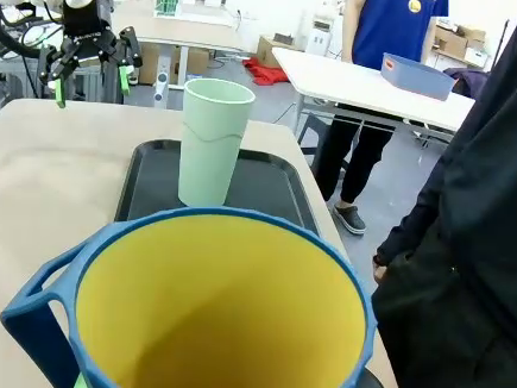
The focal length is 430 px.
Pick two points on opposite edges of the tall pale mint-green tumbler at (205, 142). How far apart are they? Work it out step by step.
Actual size ≈ 7.1 cm
Endpoints: (182, 141), (239, 144)
Size in pixels = sqrt((239 - 182)^2 + (144 - 141)^2) = 57 px
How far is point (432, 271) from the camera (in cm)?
47.8
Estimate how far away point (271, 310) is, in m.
0.135
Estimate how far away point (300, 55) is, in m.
1.568
